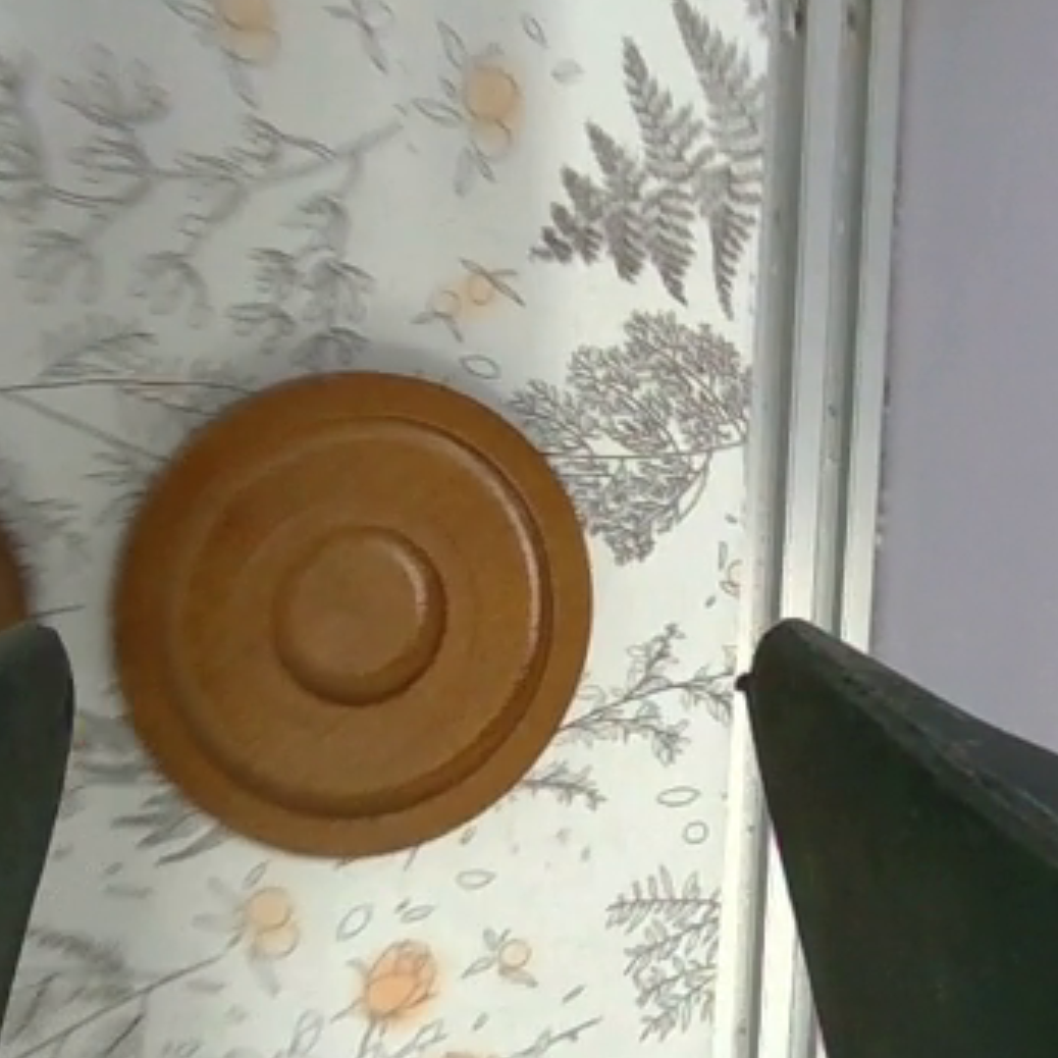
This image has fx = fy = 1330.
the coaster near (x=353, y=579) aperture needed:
10.7cm.
